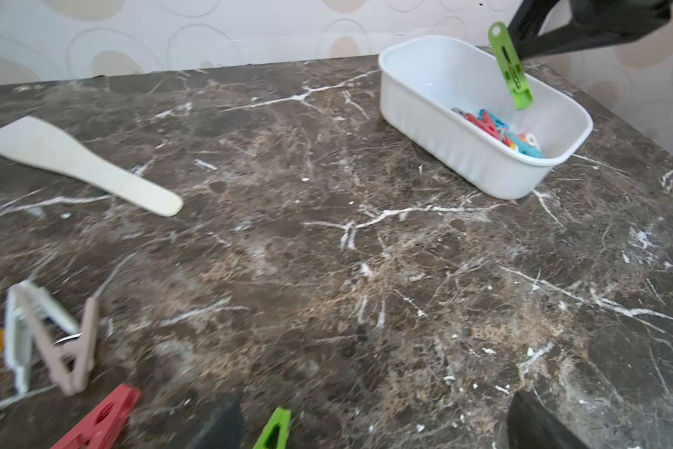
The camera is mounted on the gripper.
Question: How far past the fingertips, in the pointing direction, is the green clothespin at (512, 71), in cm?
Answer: 17.5

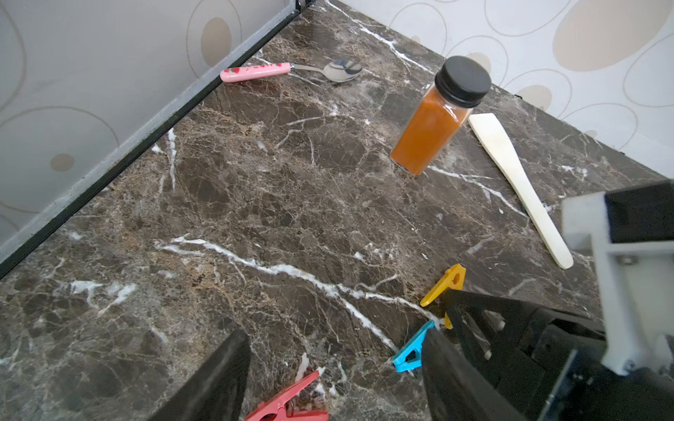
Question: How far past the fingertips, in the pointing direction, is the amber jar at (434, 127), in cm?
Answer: 16.4

